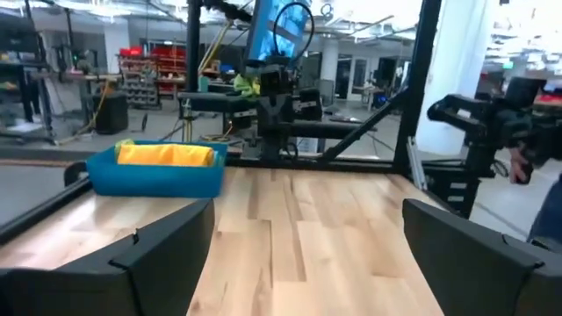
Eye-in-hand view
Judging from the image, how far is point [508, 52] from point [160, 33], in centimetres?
about 419.9 centimetres
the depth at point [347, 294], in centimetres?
about 29.9 centimetres
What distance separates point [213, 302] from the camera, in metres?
about 0.275 metres
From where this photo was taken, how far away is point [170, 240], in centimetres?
about 7.4 centimetres
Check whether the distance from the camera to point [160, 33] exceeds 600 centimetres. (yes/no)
no
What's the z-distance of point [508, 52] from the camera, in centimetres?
about 316.0 centimetres
